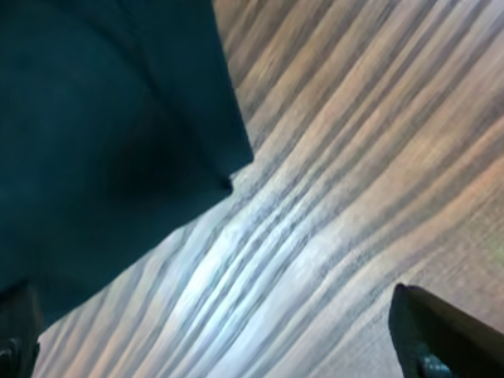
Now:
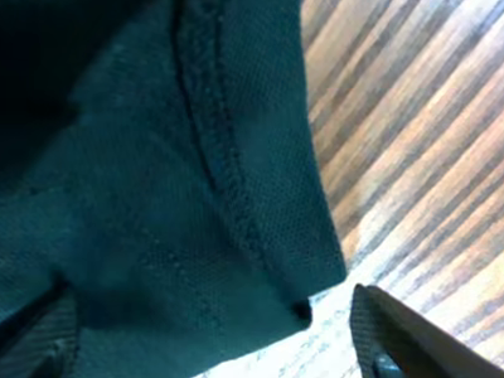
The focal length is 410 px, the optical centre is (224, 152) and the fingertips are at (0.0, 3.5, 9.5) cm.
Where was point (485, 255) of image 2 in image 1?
[379, 162]
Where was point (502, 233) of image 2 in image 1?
[389, 144]
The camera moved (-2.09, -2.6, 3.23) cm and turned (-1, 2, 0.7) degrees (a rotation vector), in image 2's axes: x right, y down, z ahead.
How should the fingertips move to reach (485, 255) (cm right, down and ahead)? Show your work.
Match in image 1: (379, 162)
Lens distortion: small
Without the rotation = (379, 162) rotated by (1, -2, -0.7) degrees = (363, 153)
Parallax in x = 363 - 485 = -122 px
Pixels from centre = 363 - 224 = 139 px
Depth = (focal length × move right - pixels from centre × move ahead) / parallax = (410 × (-2.09) - 139 × 3.23) / (-122) = (-856.9 - 448.97) / (-122) = -1305.87 / (-122) = 10.7 cm
Right of the camera = (x - centre x) × depth / focal length = (485 - 224) × 10.7 / 410 = 6.8 cm
Down from the camera = (y - centre y) × depth / focal length = (255 - 152) × 10.7 / 410 = 2.7 cm
From the fingertips = (right, down, depth) - fingertips = (6.8, 2.7, 10.7) - (0.0, 3.5, 9.5) = (6.8, -0.8, 1.2) cm
Between the fingers? no
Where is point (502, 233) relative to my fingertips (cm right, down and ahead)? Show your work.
Match in image 1: (389, 144)
Lens distortion: small
Without the rotation = (389, 144) rotated by (1, -2, -0.7) degrees = (373, 135)
Parallax in x = 373 - 502 = -129 px
Pixels from centre = 373 - 224 = 149 px
Depth = (focal length × move right - pixels from centre × move ahead) / parallax = (410 × (-2.09) - 149 × 3.23) / (-129) = (-856.9 - 481.27) / (-129) = -1338.17 / (-129) = 10.4 cm
Right of the camera = (x - centre x) × depth / focal length = (502 - 224) × 10.4 / 410 = 7.1 cm
Down from the camera = (y - centre y) × depth / focal length = (233 - 152) × 10.4 / 410 = 2.1 cm
From the fingertips = (right, down, depth) - fingertips = (7.1, 2.1, 10.4) - (0.0, 3.5, 9.5) = (7.1, -1.4, 0.9) cm
Between the fingers? no
